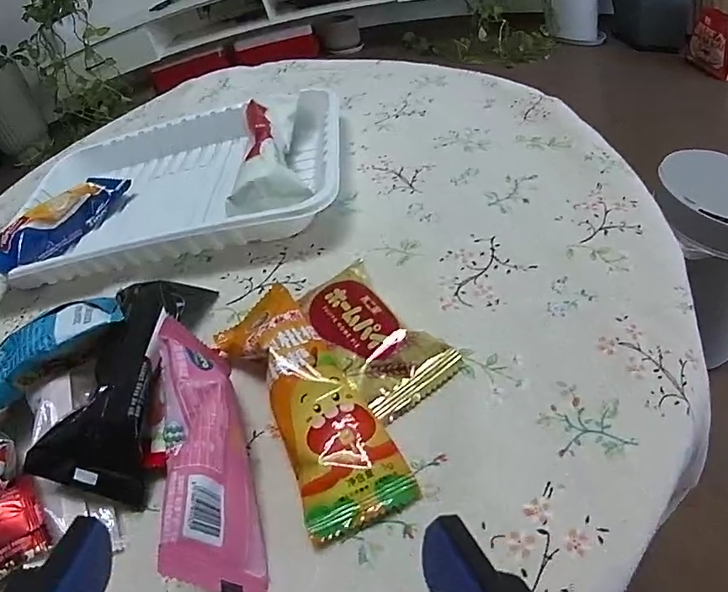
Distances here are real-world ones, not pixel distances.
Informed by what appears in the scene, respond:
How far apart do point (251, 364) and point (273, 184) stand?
11.5 cm

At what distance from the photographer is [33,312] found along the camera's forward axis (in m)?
0.311

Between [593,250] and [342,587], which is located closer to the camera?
[342,587]

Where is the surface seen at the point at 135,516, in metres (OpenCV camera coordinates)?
(-0.094, 0.091, 0.185)

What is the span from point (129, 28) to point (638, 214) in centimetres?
210.5

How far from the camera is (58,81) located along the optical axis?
5.871 ft

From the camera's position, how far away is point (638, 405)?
0.192 metres

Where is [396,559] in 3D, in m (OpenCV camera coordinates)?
(0.014, 0.089, 0.161)

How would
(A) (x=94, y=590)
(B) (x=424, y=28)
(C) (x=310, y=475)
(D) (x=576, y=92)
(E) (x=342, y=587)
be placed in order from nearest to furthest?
(A) (x=94, y=590)
(E) (x=342, y=587)
(C) (x=310, y=475)
(D) (x=576, y=92)
(B) (x=424, y=28)

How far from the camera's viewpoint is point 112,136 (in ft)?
1.788

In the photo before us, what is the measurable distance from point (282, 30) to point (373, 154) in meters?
1.910

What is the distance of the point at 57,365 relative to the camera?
22.1 cm

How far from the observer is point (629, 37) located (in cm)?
181.6

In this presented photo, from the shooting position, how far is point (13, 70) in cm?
175.1

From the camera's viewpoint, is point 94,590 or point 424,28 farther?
point 424,28

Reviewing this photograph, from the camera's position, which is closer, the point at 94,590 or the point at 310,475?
the point at 94,590

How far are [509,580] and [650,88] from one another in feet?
6.355

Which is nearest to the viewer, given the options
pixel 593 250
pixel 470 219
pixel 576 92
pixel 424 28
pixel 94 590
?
pixel 94 590

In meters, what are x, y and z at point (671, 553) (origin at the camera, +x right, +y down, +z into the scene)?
(0.451, 0.322, 0.565)

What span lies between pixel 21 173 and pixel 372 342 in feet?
7.914

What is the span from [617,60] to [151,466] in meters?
2.160

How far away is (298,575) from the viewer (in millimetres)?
161

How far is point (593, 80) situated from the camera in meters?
1.581
